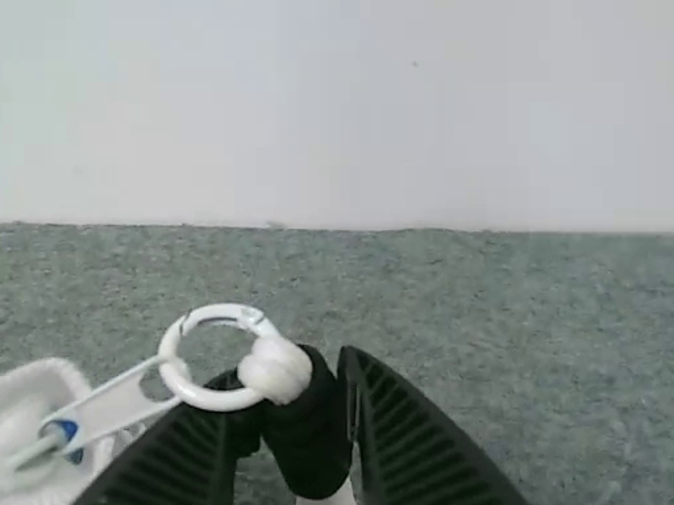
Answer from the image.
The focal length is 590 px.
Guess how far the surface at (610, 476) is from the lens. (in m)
Roughly 0.275 m.
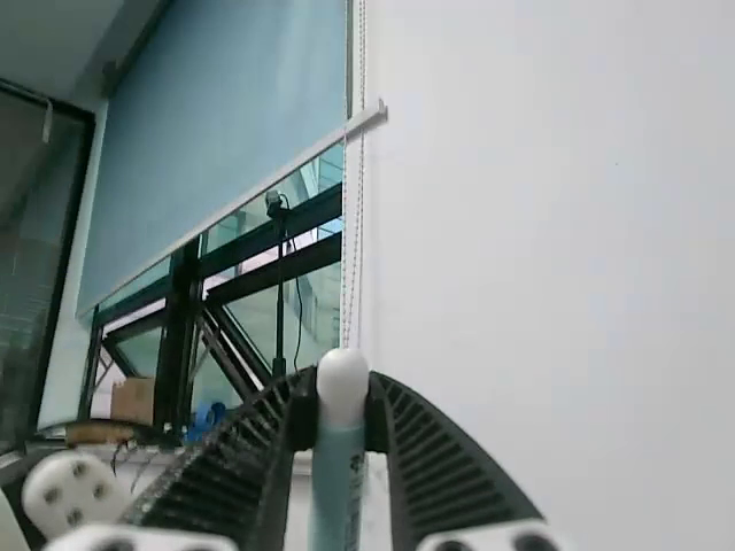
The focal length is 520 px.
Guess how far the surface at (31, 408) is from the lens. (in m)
Roughly 2.204 m.
